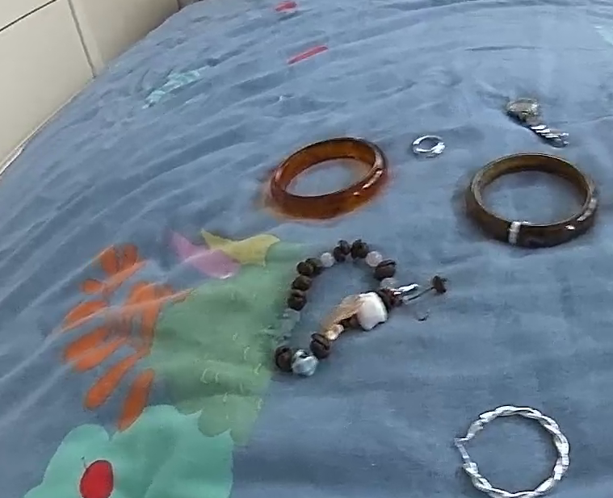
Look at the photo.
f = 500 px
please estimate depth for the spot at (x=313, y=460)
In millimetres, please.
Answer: It's roughly 183 millimetres from the lens.
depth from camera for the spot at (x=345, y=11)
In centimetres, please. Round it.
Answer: That's 69 centimetres.
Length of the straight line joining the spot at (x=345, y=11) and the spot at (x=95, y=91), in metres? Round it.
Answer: Roughly 0.43 metres.
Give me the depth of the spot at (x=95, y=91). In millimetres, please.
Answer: Approximately 789 millimetres.
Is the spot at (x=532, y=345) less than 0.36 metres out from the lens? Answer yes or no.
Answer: Yes
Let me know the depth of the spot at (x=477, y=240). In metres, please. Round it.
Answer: Its depth is about 0.25 metres.
